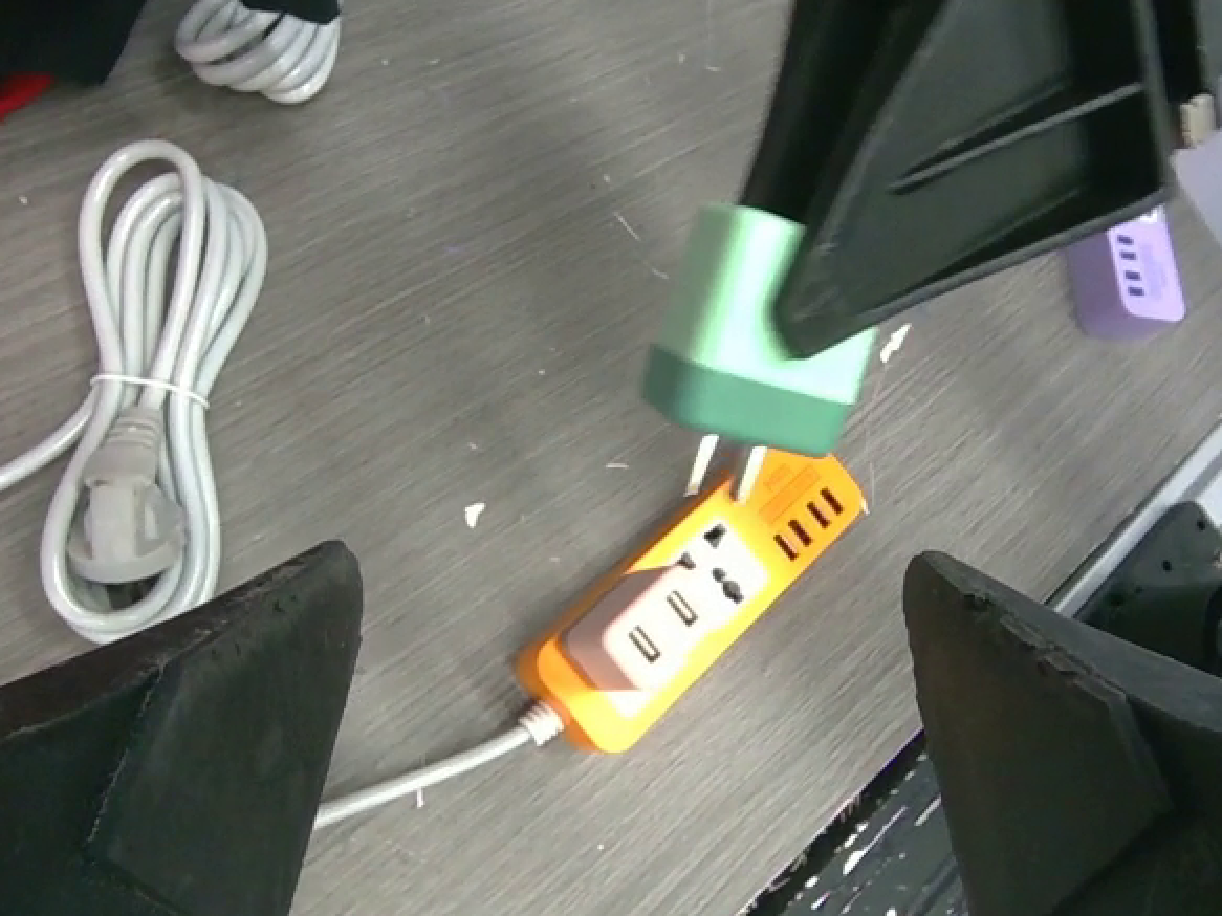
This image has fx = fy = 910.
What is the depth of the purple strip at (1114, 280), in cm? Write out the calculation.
Physical size ~ 6.2 cm
Edge pixels: (1069, 291), (1177, 266)
Size in pixels = sqrt((1177 - 1069)**2 + (291 - 266)**2) = 111 px
Depth = focal length * physical size / size in pixels = 910 * 6.2 / 111 = 50.8 cm
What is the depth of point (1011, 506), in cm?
46.2
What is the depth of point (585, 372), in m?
0.390
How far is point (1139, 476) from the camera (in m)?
0.503
